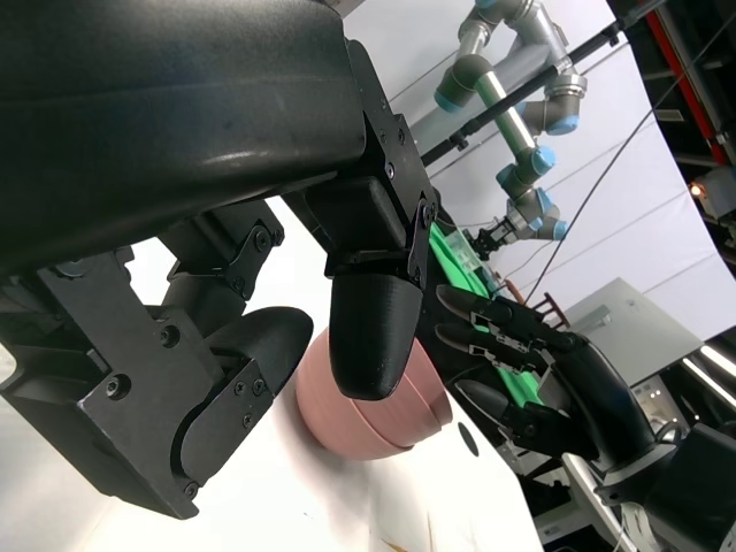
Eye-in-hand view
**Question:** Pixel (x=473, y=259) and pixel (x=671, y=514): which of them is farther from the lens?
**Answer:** pixel (x=473, y=259)

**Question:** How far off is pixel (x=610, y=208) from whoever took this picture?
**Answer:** Approximately 2200 millimeters.

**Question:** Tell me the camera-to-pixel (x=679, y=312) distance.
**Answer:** Its depth is about 2358 millimeters.

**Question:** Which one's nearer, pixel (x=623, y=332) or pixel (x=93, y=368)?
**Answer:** I'd say pixel (x=93, y=368).

